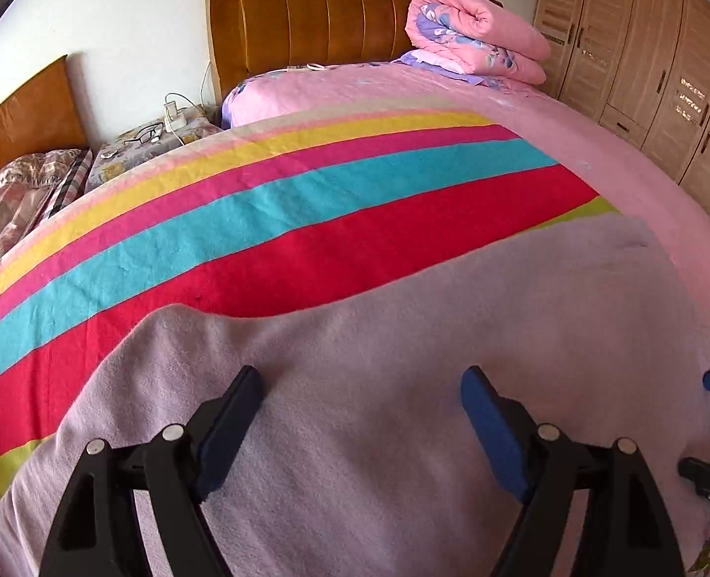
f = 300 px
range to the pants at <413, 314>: 135 millimeters.
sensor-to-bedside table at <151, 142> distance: 785 millimeters.
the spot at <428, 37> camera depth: 980 millimeters.
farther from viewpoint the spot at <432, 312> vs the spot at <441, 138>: The spot at <441, 138>.
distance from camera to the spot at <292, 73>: 886 millimeters.
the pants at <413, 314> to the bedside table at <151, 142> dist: 1105 millimeters.
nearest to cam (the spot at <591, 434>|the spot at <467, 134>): The spot at <591, 434>.
